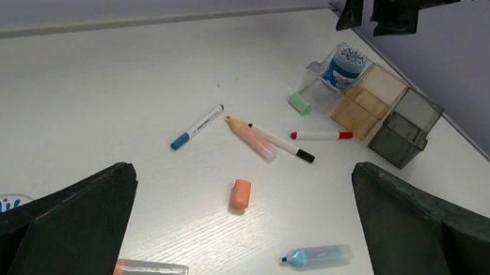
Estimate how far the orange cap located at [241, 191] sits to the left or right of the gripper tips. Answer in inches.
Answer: Left: 0.6 in
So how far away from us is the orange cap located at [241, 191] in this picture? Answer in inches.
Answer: 19.7 in
